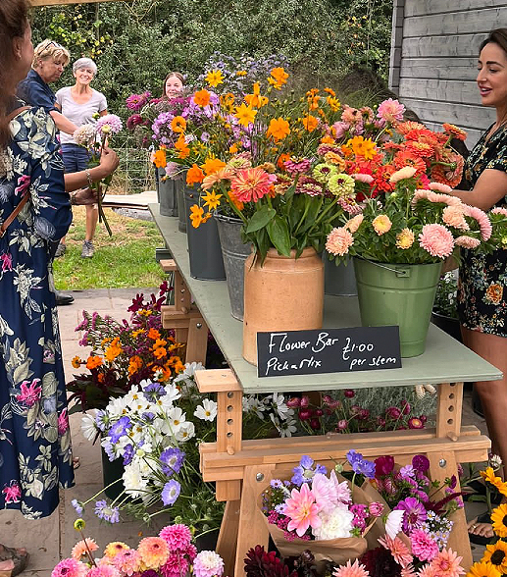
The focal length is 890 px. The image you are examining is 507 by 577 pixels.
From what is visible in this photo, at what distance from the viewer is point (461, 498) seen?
7.00 ft

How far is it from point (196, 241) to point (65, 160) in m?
4.06

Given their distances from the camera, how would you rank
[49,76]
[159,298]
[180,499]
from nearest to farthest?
[180,499], [159,298], [49,76]

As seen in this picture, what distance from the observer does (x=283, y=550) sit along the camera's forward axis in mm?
1985

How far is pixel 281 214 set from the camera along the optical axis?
6.28 ft

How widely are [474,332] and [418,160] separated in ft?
3.59

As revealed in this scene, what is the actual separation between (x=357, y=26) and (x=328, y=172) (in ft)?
45.7

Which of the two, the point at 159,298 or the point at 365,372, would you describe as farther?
the point at 159,298

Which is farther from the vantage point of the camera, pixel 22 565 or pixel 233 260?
pixel 22 565

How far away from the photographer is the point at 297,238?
1.92 m

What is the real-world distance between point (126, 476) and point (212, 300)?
1.86 feet

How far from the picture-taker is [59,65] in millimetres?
5678

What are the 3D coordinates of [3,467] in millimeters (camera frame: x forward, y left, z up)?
(2701, 778, -556)

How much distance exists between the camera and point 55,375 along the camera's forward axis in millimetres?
2748

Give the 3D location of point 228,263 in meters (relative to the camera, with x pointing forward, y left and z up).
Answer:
(2.17, 0.06, 0.06)

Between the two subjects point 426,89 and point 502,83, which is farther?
point 426,89

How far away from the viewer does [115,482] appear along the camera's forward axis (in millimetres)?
2917

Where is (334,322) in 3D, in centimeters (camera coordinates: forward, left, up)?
(219, -20, -8)

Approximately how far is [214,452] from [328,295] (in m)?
0.61

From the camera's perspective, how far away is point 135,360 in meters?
3.25

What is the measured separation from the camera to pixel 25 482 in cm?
271

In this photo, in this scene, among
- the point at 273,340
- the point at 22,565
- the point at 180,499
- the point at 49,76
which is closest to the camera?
the point at 273,340

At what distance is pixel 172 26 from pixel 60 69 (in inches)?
393
